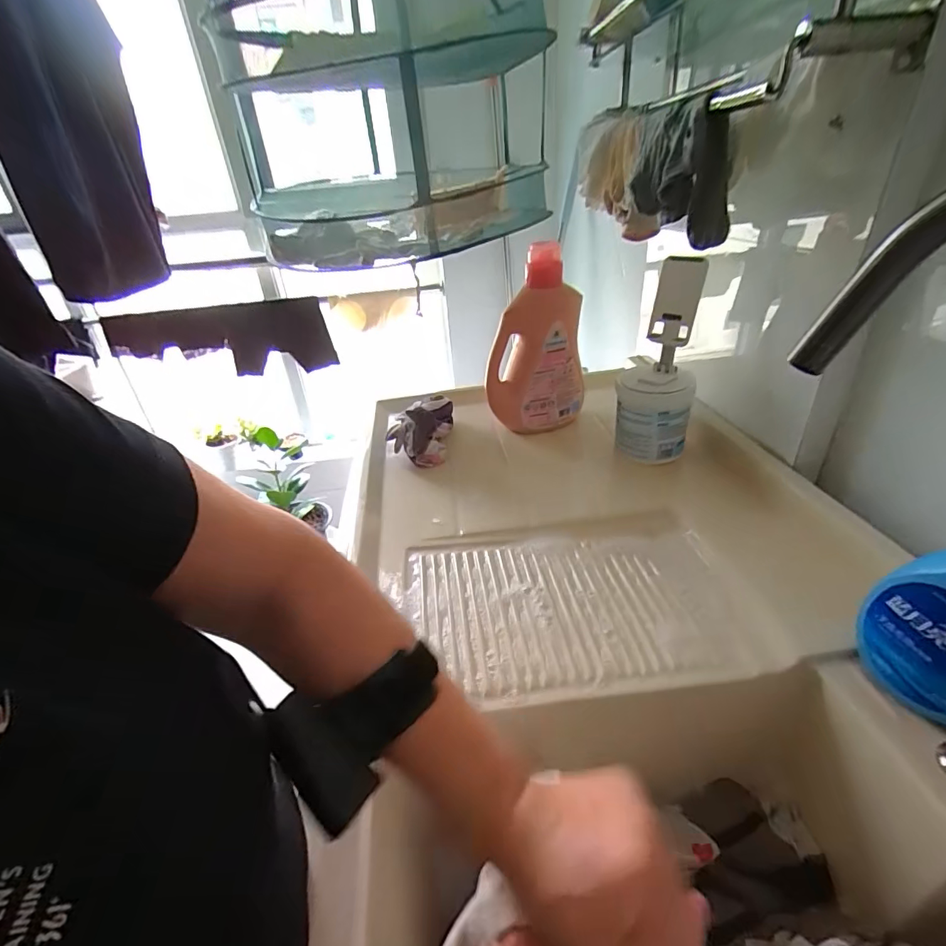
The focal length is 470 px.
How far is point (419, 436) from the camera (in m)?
0.777
